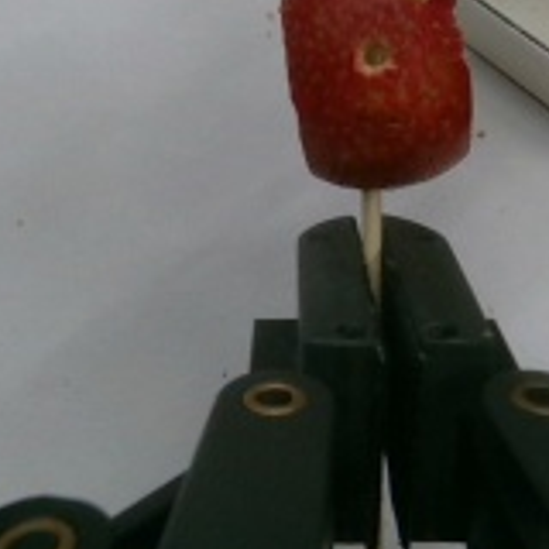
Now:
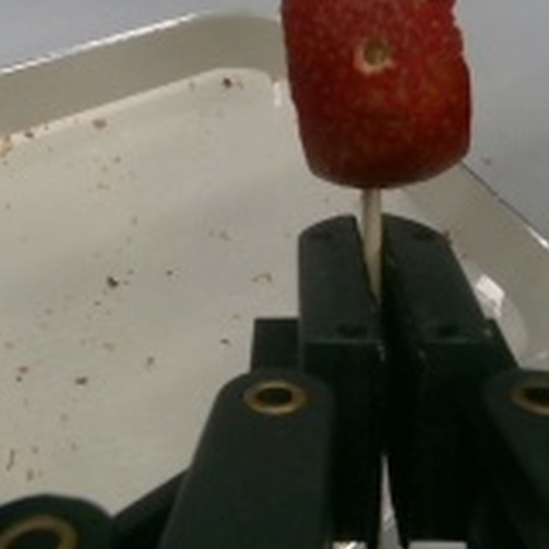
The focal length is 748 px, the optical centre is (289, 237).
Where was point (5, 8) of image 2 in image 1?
out of view
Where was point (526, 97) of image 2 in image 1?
out of view
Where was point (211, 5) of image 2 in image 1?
out of view
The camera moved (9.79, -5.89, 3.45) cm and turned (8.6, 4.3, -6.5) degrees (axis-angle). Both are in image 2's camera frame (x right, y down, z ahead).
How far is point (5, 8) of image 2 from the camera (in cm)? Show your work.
Same point in image 1: out of view, so can't triangulate
Depth by eye ≈ 24.6 cm
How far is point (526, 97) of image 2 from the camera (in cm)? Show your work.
Same point in image 1: out of view, so can't triangulate
Depth by eye ≈ 27.0 cm
